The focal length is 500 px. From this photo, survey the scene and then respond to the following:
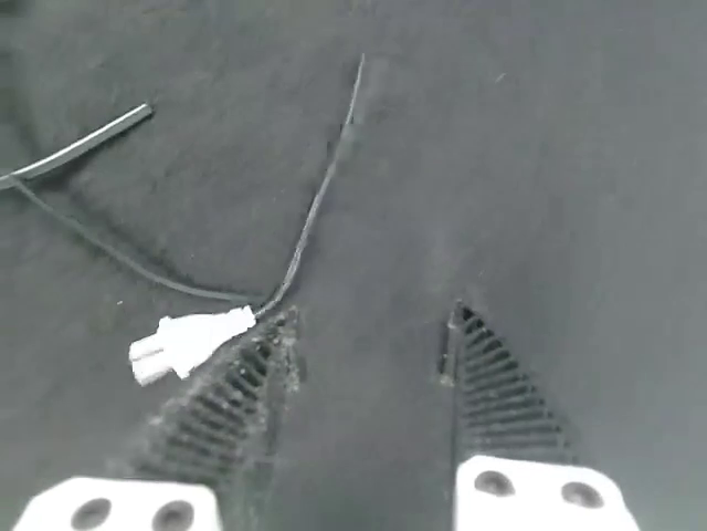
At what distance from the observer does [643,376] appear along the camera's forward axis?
12.29 inches

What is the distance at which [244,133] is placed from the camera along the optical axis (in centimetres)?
21.4

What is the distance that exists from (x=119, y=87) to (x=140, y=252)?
0.215 feet

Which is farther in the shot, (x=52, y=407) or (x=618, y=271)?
(x=618, y=271)

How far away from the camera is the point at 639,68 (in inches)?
10.51

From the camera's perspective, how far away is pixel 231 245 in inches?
8.70

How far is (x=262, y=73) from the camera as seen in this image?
0.695 ft

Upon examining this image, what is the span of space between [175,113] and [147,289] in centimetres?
7.4

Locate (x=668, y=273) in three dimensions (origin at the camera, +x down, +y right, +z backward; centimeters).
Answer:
(1.0, 19.4, -30.3)

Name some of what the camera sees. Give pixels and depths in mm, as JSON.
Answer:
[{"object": "plug", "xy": [188, 337], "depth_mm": 222}]

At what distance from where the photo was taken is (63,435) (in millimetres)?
216

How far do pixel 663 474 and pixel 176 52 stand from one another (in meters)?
0.383

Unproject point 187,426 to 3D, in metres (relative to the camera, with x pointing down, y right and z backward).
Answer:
(0.030, -0.029, -0.090)

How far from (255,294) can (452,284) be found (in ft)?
0.331

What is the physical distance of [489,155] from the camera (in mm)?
251

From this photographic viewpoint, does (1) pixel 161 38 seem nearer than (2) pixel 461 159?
Yes

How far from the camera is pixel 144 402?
223mm

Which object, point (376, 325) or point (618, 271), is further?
point (618, 271)
